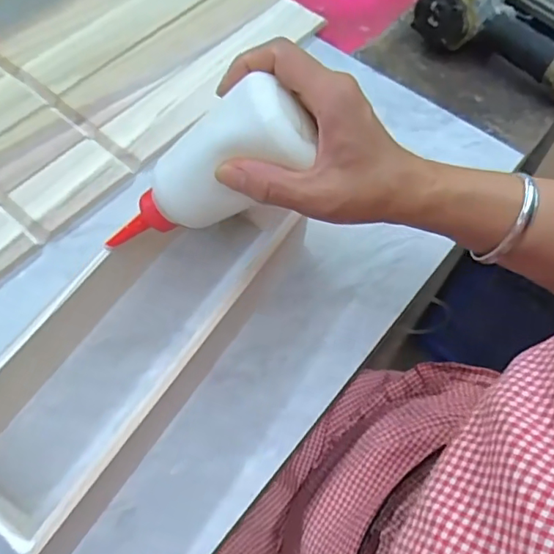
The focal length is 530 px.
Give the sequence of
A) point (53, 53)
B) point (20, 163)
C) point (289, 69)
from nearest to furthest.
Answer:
point (289, 69) → point (20, 163) → point (53, 53)

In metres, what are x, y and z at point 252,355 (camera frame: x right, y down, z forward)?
(-0.018, 0.059, 0.397)

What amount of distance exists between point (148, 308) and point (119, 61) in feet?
0.901

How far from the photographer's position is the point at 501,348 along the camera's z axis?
1010 mm

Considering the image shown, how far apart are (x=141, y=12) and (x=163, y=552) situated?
1.698 feet

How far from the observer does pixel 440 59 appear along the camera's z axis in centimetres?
57.9

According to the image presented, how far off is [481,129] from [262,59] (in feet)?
1.013

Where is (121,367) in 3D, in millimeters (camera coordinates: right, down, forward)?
(-114, 66, 391)

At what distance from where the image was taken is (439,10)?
541mm

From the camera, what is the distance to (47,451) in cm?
35.9

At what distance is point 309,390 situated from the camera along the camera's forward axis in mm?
390

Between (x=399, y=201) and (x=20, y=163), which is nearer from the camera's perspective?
(x=399, y=201)

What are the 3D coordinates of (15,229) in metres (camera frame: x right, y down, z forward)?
(-0.214, -0.039, 0.436)

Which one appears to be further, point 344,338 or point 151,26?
point 151,26

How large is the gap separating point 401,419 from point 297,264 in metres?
0.143

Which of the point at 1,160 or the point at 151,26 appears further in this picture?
the point at 151,26

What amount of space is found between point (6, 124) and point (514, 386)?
487mm

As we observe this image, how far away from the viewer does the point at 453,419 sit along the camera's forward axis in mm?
389

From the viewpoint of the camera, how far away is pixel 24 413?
369mm

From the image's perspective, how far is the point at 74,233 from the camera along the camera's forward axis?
442 mm

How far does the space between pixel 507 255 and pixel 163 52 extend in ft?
1.295

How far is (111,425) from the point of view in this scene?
0.369 meters

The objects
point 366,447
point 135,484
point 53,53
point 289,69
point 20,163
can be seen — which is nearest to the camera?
point 289,69
